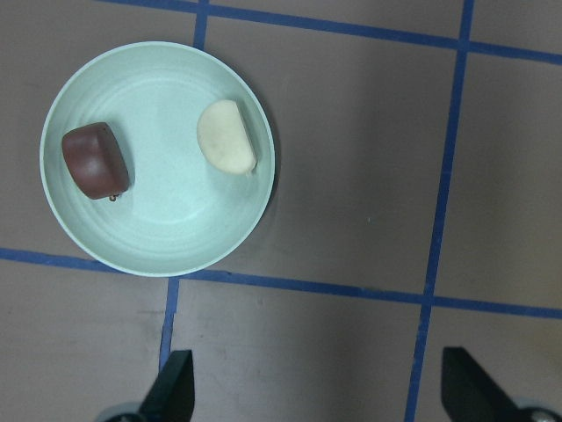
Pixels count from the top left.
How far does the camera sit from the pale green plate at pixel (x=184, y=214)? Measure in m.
0.373m

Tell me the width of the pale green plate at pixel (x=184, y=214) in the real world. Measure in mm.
197mm

